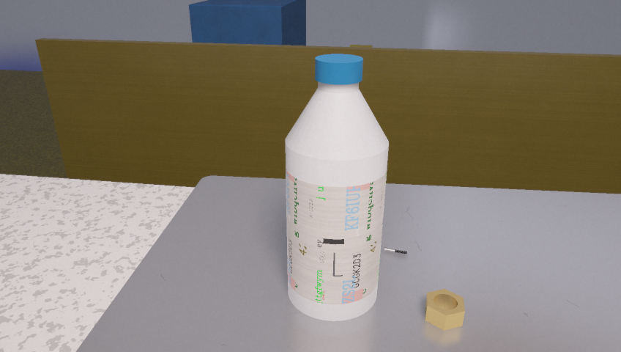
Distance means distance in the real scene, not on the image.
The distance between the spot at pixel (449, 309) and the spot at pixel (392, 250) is 80 mm.
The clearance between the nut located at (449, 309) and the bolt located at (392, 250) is 64 mm.
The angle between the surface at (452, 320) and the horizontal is 90 degrees.
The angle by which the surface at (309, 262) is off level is 90 degrees.
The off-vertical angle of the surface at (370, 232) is 0 degrees.
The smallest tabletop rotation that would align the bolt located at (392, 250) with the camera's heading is 75 degrees.
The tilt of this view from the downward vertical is 65 degrees.
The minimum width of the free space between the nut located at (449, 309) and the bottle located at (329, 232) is 36 mm.
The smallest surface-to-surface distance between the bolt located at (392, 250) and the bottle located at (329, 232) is 36 mm.
